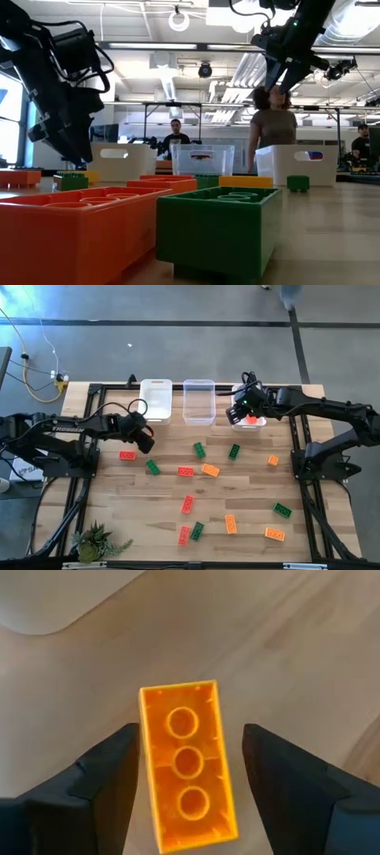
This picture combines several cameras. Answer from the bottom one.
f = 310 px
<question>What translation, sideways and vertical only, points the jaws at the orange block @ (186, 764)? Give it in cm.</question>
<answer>Left by 0.4 cm; down by 1.0 cm</answer>
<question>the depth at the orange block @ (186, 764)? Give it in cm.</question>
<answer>11.2 cm</answer>
